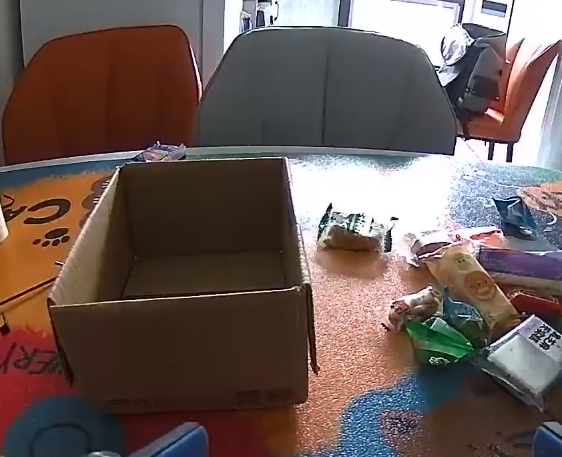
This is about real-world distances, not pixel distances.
- direct distance the spot at column 258, row 199–the spot at column 179, row 325: 197 mm.
- direct distance the spot at column 304, row 4–the spot at column 105, row 427: 3192 mm.
- direct distance the spot at column 544, row 399–the spot at column 107, row 398: 309 mm.
- the spot at column 544, row 399 distance to camera: 313 mm.
- the spot at column 304, row 4 or the spot at column 105, row 427 farther away: The spot at column 304, row 4.
- viewer distance to the spot at column 179, row 325: 266 mm.
- depth of the spot at column 258, row 199: 443 mm.
- closer: the spot at column 64, row 164 or the spot at column 107, row 398: The spot at column 107, row 398.
